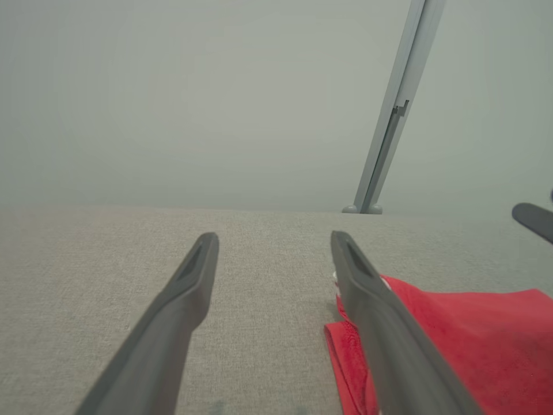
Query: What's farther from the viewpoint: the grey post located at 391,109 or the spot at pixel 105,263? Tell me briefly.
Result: Probably the grey post located at 391,109.
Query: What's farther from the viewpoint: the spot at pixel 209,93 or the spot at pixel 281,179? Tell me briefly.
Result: Probably the spot at pixel 281,179.
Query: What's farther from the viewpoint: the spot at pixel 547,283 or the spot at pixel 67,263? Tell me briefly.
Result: Probably the spot at pixel 547,283.
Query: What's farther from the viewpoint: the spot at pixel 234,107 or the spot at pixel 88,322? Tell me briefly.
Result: Probably the spot at pixel 234,107.
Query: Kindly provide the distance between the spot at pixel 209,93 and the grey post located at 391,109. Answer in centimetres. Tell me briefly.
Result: 40.1 centimeters
